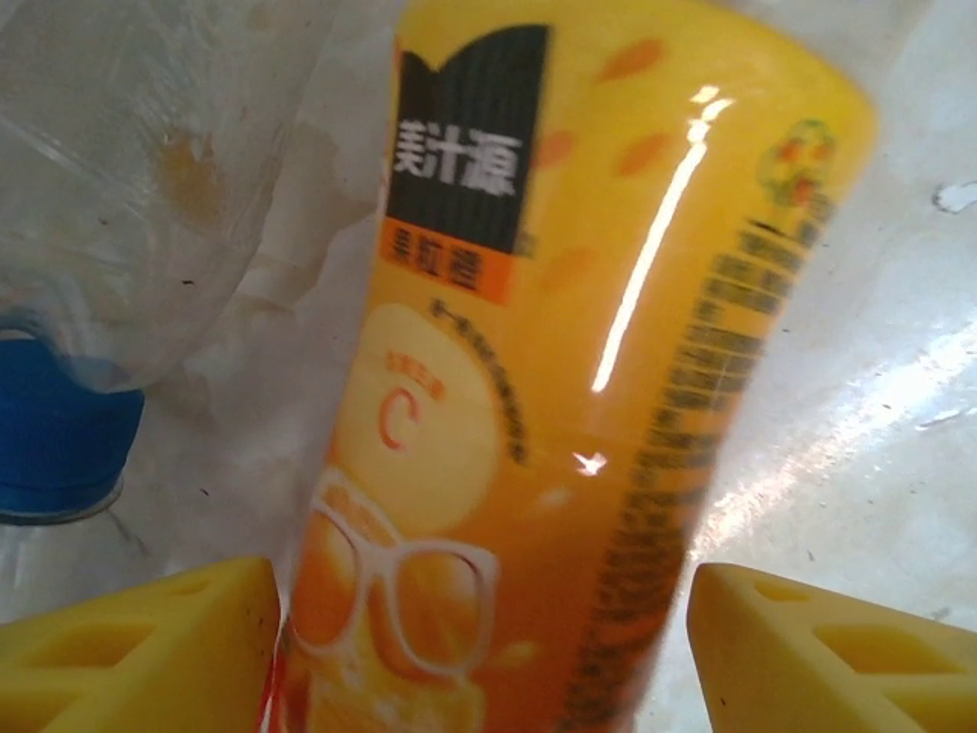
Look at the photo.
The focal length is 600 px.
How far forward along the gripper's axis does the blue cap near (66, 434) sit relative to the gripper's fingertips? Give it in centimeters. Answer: Around 1.7cm forward.
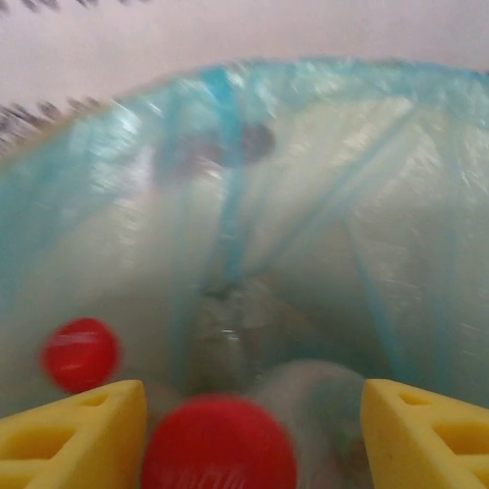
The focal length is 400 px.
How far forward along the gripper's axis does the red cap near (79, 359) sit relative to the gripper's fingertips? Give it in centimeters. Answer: Around 6.1cm forward.
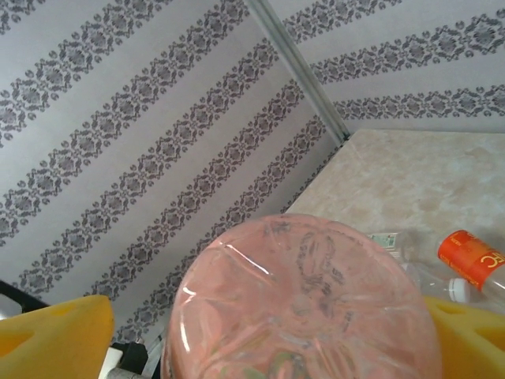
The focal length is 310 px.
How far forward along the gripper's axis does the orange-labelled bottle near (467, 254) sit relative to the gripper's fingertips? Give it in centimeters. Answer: Around 27.7cm forward.
